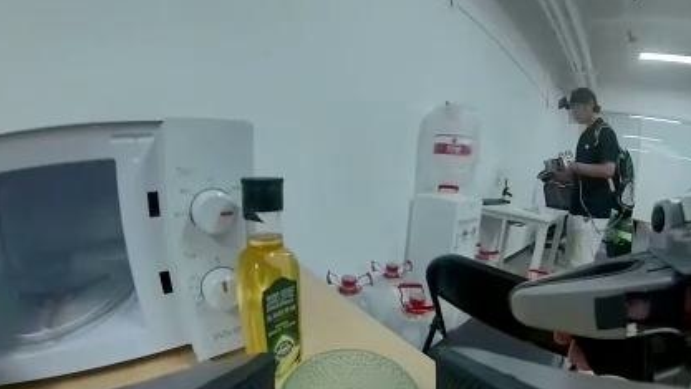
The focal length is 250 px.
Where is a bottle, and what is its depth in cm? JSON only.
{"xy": [265, 273], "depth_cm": 18.9}
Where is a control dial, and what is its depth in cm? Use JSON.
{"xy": [214, 211], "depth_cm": 19.3}
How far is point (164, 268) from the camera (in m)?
0.211
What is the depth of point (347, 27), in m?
0.891
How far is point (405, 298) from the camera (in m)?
0.928
